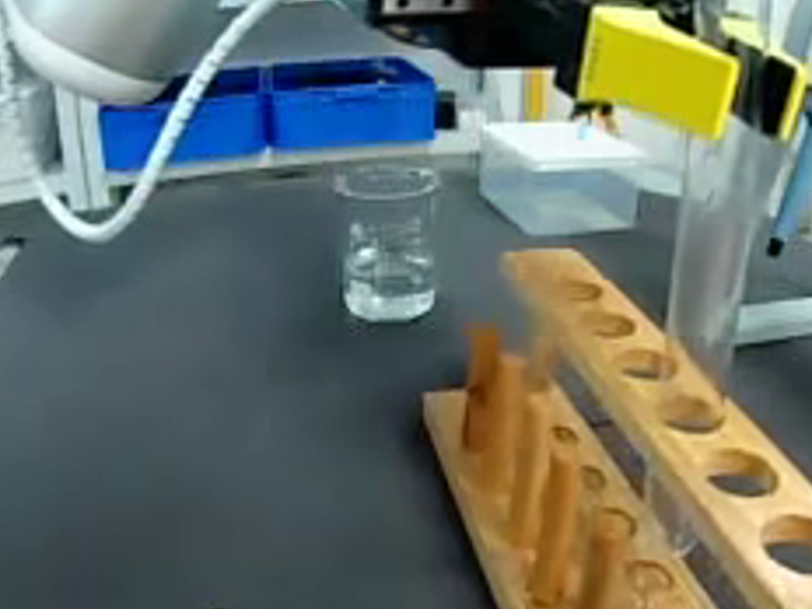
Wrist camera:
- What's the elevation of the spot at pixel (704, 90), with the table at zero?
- 180 millimeters
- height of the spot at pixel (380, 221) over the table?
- 64 millimeters
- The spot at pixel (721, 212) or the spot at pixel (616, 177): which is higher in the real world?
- The spot at pixel (721, 212)
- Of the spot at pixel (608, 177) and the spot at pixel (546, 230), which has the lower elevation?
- The spot at pixel (546, 230)
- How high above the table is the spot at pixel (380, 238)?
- 53 millimeters
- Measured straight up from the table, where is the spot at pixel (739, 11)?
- 200 millimeters
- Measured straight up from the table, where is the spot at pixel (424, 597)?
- 0 millimeters
